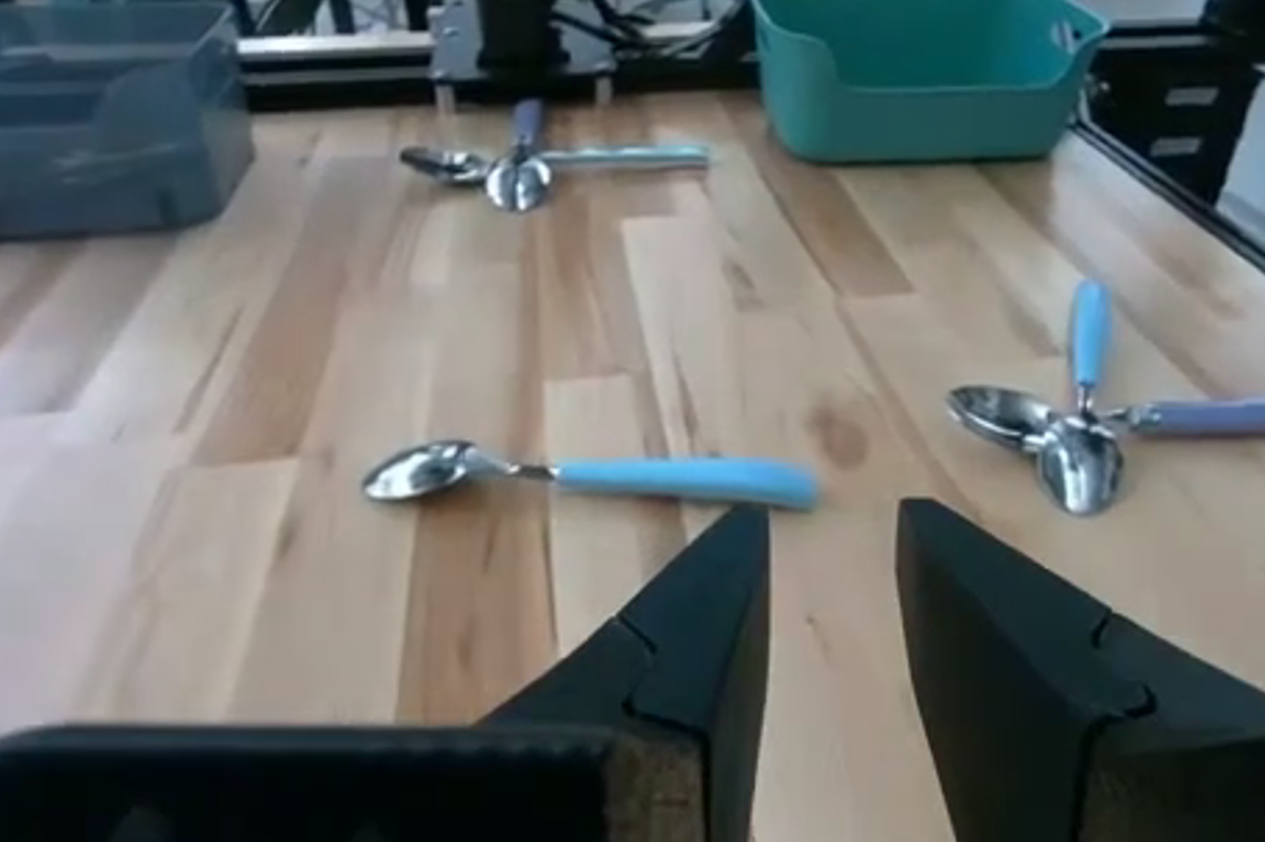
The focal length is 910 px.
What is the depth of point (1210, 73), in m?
0.733
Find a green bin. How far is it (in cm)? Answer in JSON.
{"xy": [923, 57], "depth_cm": 63.7}
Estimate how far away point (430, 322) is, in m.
0.403
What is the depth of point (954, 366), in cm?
38.5
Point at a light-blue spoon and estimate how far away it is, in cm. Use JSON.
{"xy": [592, 469], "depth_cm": 31.4}
